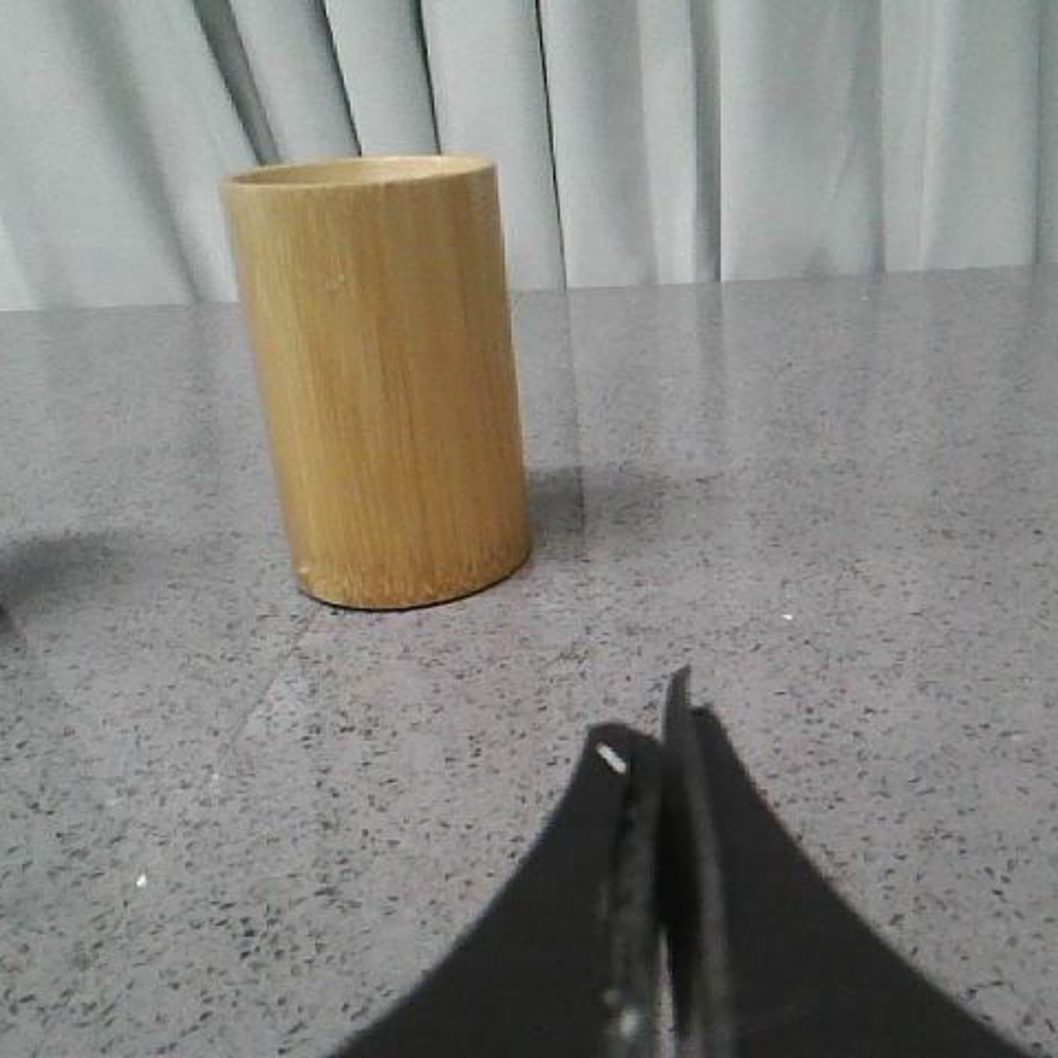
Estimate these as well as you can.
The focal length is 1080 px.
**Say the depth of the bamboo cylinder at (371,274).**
About 0.303 meters

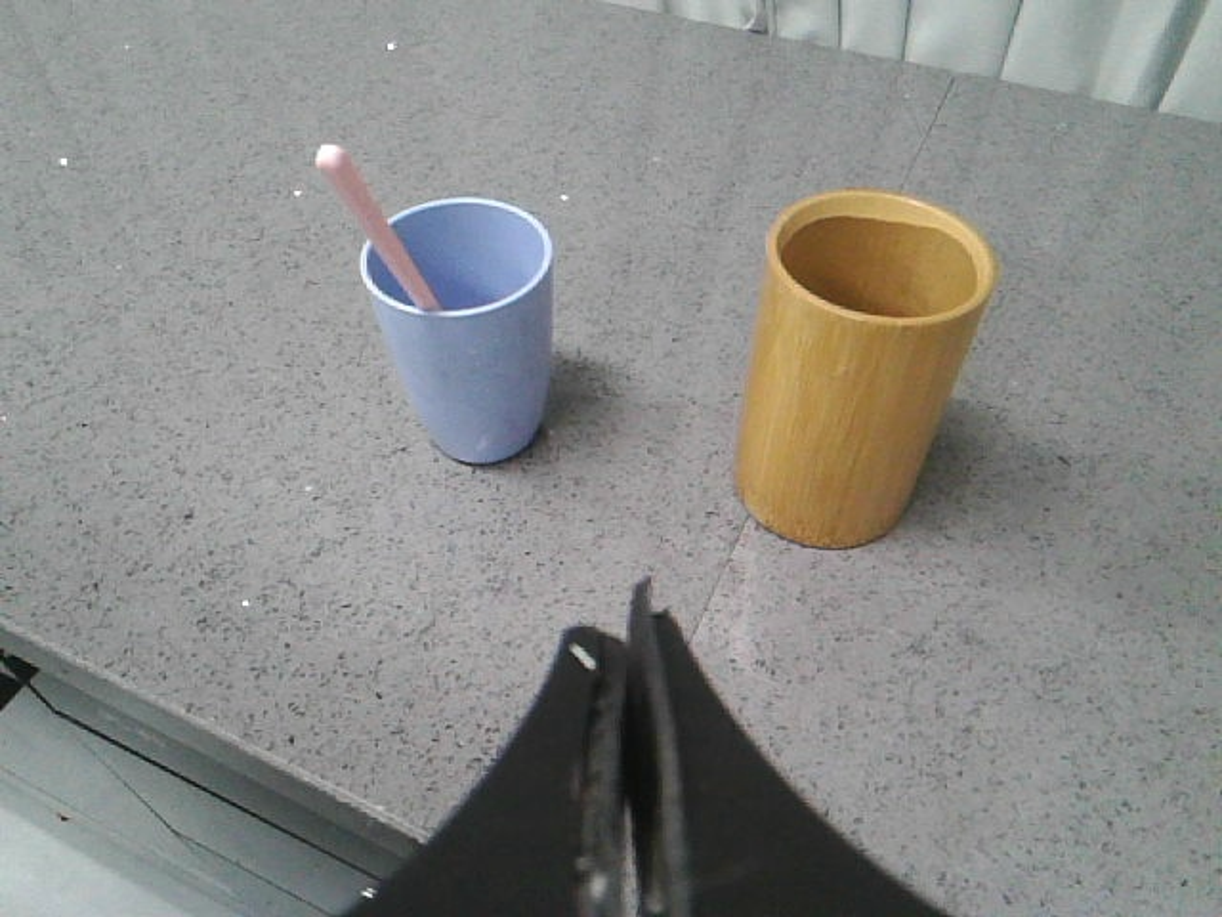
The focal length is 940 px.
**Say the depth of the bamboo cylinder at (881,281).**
About 0.392 meters

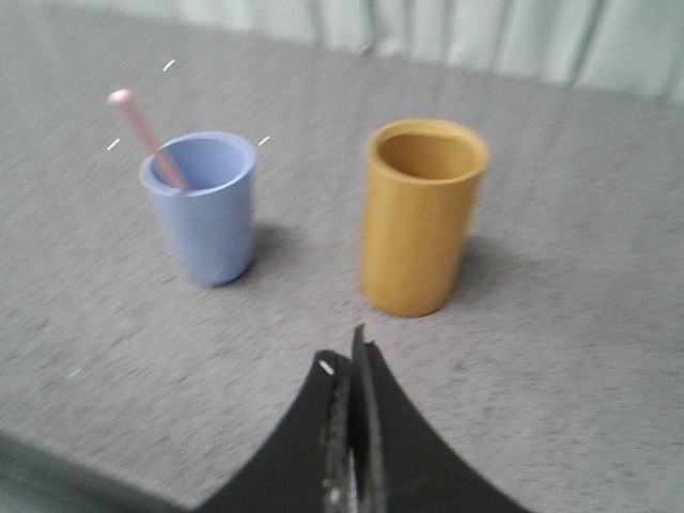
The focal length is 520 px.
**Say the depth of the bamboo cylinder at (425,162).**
About 0.406 meters

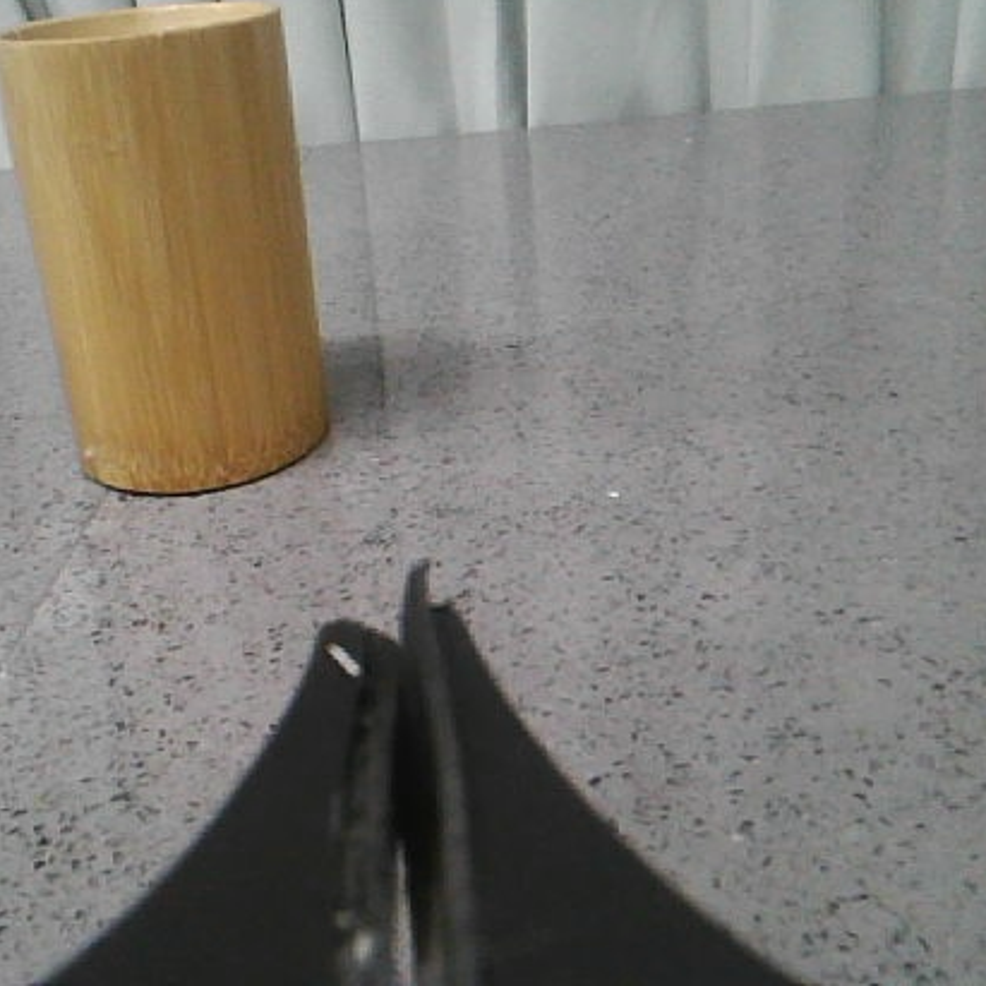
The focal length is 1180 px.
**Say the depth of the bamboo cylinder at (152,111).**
About 0.305 meters

